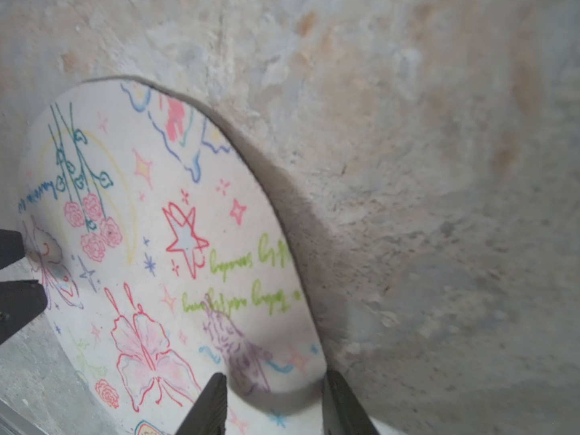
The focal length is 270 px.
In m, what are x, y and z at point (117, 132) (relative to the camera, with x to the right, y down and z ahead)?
(-0.066, -0.030, 0.100)

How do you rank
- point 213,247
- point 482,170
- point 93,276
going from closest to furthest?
point 482,170 < point 213,247 < point 93,276

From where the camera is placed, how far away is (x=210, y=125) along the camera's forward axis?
8.6 cm

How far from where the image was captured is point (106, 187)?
0.109m

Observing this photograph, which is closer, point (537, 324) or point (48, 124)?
point (537, 324)

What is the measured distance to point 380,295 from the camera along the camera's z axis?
0.264 feet

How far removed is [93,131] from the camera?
10.4 centimetres

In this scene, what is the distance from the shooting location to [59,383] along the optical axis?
0.579 feet

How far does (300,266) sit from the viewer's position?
87mm

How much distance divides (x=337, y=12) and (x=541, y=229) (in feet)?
0.218

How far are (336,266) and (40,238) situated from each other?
15.9 centimetres

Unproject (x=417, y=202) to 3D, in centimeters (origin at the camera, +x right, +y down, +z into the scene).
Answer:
(3.2, -0.3, 7.1)

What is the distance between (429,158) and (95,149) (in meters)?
0.120

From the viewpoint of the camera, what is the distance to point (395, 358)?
84 millimetres

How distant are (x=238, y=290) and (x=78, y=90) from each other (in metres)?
0.096

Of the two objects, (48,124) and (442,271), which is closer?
(442,271)

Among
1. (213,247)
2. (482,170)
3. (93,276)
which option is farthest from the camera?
(93,276)

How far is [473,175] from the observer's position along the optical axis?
2.59 inches

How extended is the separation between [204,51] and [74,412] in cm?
24.1

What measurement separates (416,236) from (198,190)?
7.0cm

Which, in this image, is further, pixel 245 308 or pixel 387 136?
pixel 245 308

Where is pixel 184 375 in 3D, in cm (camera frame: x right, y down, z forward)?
(-5.0, 7.0, 12.2)

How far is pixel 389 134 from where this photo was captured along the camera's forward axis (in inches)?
2.74
